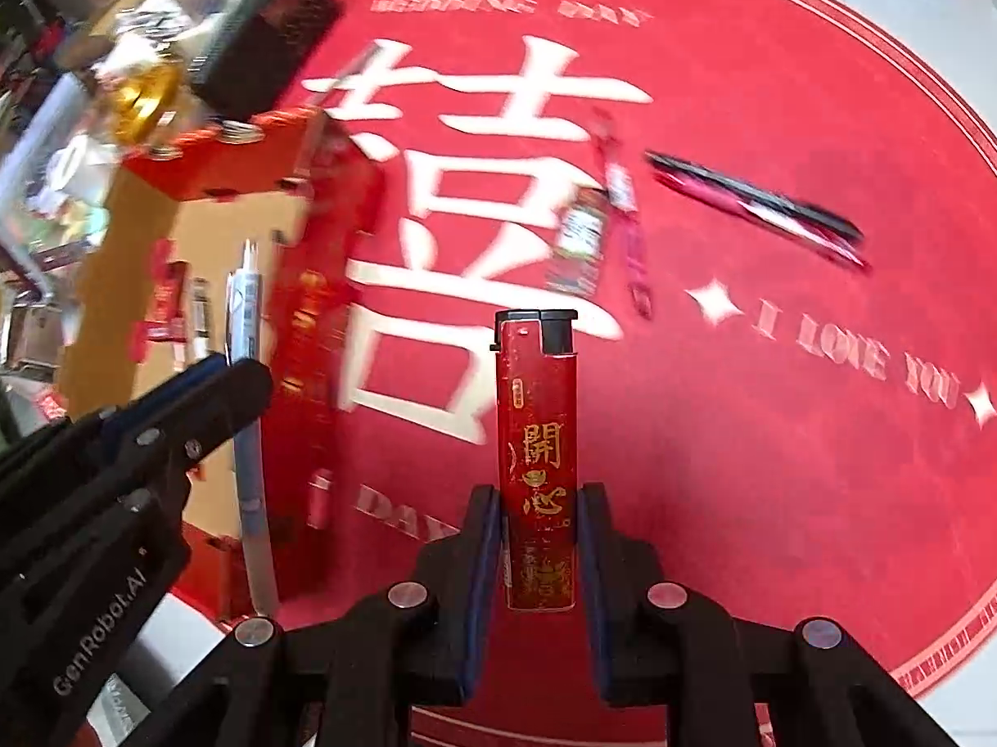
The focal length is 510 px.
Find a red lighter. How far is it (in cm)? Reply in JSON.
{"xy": [538, 432], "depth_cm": 11.8}
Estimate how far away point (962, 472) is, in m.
0.226
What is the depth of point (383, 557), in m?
0.288
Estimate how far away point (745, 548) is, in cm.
24.8
